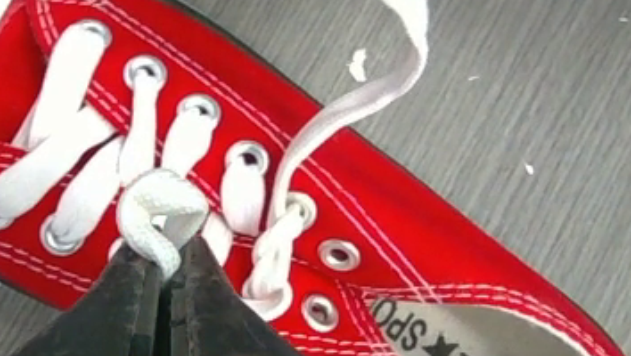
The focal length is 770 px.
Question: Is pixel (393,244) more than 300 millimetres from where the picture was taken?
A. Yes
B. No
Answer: B

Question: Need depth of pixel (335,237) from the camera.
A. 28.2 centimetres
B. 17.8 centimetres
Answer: B

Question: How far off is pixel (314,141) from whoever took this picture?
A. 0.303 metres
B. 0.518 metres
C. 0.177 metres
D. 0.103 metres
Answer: C

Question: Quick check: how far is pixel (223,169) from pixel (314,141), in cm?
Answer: 2.2 centimetres

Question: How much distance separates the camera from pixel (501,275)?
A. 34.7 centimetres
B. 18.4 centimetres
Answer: B

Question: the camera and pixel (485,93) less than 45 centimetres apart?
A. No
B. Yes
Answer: B

